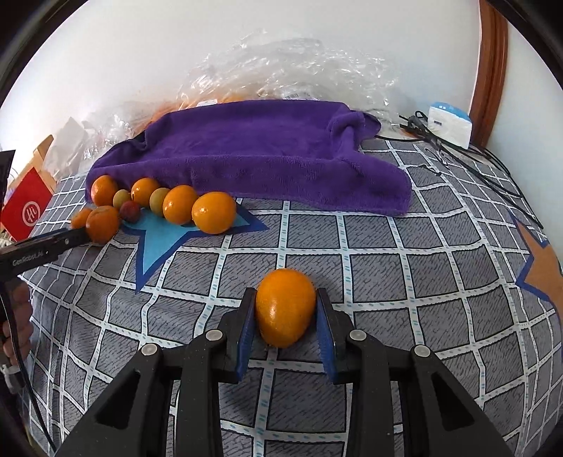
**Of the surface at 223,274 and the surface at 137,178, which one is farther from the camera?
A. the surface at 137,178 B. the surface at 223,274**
A

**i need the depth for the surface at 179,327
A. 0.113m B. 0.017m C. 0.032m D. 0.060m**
A

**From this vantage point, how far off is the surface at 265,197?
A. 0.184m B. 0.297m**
A

